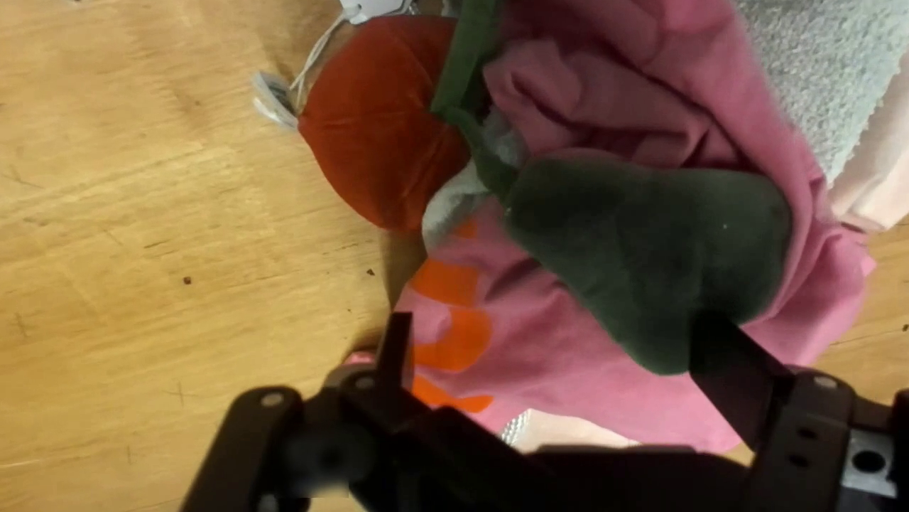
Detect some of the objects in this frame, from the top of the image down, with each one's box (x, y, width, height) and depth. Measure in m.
- gray towel: [734, 0, 175, 183]; 0.158 m
- orange plush ball: [299, 16, 170, 215]; 0.178 m
- gray towel: [422, 108, 106, 144]; 0.177 m

